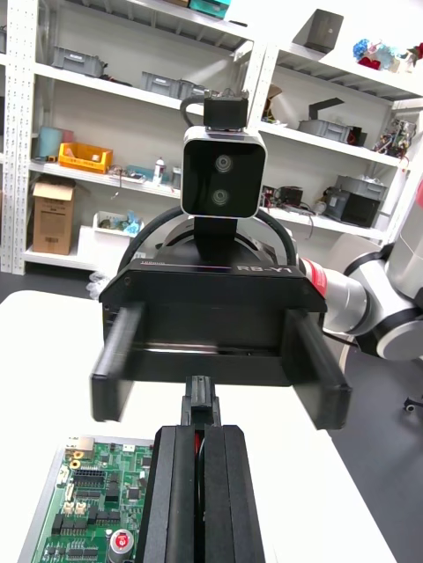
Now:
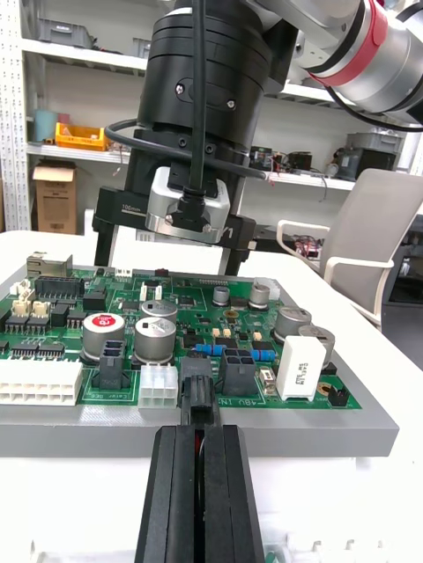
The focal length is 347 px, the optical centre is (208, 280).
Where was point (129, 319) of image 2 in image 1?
[132, 511]
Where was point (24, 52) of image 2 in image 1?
[36, 75]
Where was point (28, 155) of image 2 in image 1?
[30, 171]
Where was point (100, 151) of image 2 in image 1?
[100, 174]
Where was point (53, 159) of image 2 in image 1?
[54, 176]
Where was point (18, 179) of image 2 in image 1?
[18, 193]
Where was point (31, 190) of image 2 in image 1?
[29, 203]
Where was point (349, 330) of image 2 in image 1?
[299, 428]
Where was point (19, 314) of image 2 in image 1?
[68, 516]
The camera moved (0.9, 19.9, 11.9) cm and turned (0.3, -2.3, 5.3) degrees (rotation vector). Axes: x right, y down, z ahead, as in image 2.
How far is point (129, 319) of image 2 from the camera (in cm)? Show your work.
In image 1: (132, 511)
Lens distortion: small
With the camera's turn undone = (132, 511) rotated by (-0.3, 2.3, -5.3) degrees = (168, 517)
Parallax in y = 517 − 319 = 198 px
Pixels from centre = 517 − 280 = 237 px
Depth = (focal length × move down − pixels from centre × move ahead) ÷ parallax = (347 × 19.9 − 237 × 11.9) ÷ 198 = (6905.3 − 2820.3) ÷ 198 = 4085 ÷ 198 = 20.6 cm
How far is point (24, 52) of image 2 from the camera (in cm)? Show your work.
In image 1: (36, 75)
Lens distortion: too large to triangulate
Depth by eye ≈ 200.9 cm
